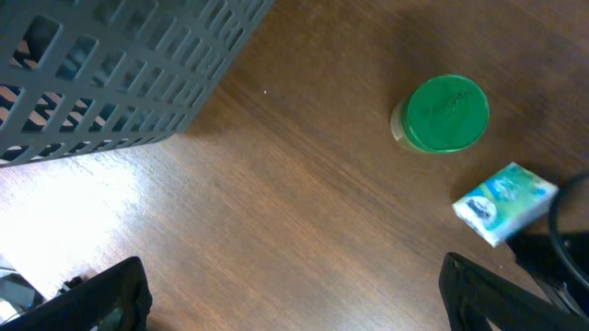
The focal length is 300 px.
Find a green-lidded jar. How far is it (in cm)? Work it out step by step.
Location: (445, 112)
Edges: (440, 75), (440, 153)
Apparent size = 153 - 75 = 78 px
Real size ≈ 6.5 cm
Depth = focal length · real size / apparent size = 300 · 6.5 / 78 = 25.0 cm
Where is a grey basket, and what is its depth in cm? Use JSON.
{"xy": [109, 74], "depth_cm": 18.5}
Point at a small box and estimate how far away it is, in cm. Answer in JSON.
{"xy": [505, 202], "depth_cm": 28.7}
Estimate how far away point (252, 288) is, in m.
0.374
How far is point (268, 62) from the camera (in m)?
0.360
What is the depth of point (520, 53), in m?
0.319
